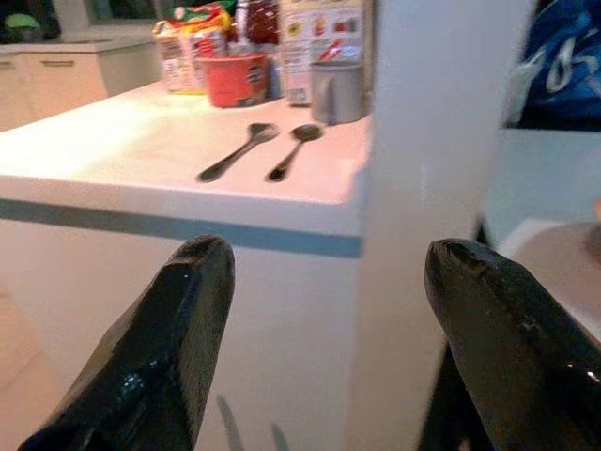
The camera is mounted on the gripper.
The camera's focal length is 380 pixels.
### is the camera less than 0.2 m away from the surface at <161, 303>
True or false?
True

### How far away does the surface at <188, 313> sit from the point where this was shot?
0.066 m

### how far away is the surface at <174, 67> from the camera in this shot
0.763 m

### Which is closer to where the photo was taken from, the surface at <217, 193> or the surface at <201, 58>?
The surface at <217, 193>

### Depth reading at the surface at <313, 131>?
0.527 m

### what is distance of the surface at <167, 385> to the camera
0.059 m

### How far is the surface at <313, 131> from the surface at <201, 58>?
0.272 m

### Any idea how far the surface at <167, 385> is from the surface at <161, 303>?
0.014 m

